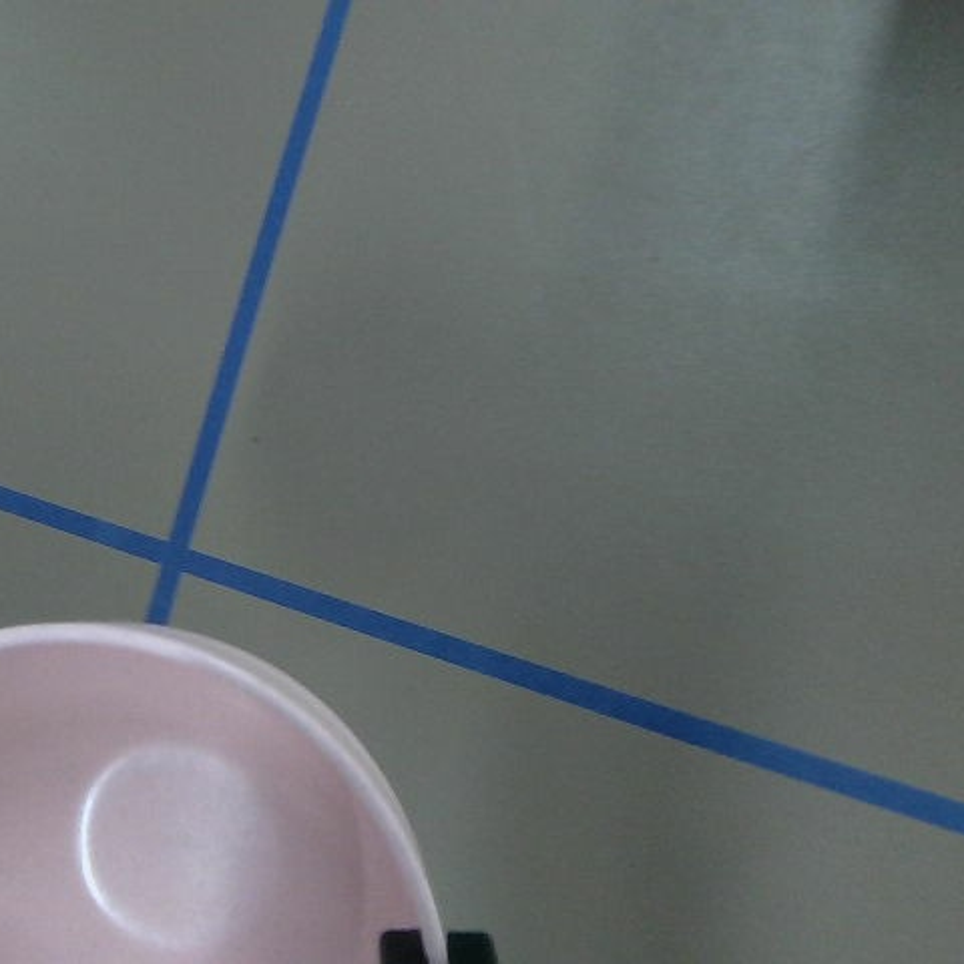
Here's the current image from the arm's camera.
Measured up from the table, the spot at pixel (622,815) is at 0mm.
